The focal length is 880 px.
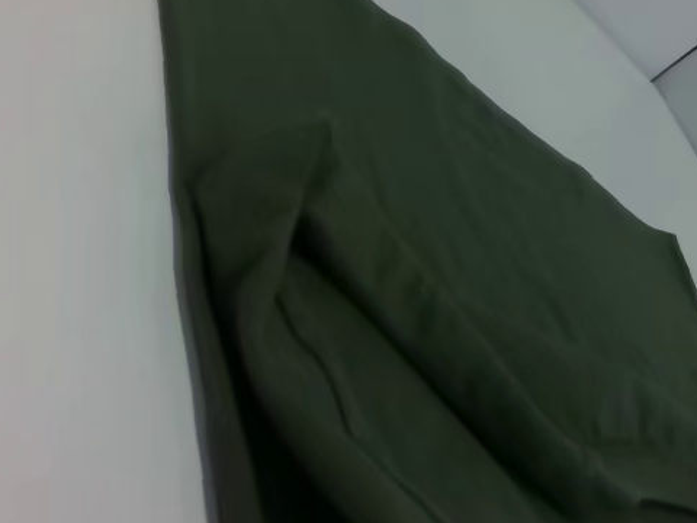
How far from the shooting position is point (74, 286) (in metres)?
0.219

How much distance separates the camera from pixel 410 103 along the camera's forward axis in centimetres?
47.3

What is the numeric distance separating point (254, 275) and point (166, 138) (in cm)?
6.0

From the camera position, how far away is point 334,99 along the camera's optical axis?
1.319ft

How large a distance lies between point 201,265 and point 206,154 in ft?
0.173

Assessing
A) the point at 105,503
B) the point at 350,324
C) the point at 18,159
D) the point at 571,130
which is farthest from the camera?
the point at 571,130

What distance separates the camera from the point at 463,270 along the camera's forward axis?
398 mm

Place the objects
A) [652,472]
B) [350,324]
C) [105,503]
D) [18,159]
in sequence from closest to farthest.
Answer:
[105,503], [18,159], [350,324], [652,472]

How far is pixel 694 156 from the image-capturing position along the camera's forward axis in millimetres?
1138

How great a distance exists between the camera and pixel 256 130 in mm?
331

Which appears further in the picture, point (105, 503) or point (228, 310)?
point (228, 310)

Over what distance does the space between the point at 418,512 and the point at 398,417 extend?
0.037 metres

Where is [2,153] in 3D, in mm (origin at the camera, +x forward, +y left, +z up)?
(227, 89, 28)

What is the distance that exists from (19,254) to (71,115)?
0.061 metres

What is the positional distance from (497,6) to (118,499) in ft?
2.222

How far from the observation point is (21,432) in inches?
7.26

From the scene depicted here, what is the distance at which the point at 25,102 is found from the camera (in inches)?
9.67

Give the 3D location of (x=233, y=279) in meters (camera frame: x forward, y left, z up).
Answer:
(0.257, 0.034, -0.005)

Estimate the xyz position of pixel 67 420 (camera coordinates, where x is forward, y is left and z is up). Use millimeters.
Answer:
(194, 62, -35)

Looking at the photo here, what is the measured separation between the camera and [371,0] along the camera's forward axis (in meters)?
0.514

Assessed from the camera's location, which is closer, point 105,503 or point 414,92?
point 105,503

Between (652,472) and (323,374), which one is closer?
(323,374)

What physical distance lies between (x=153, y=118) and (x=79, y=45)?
31 mm
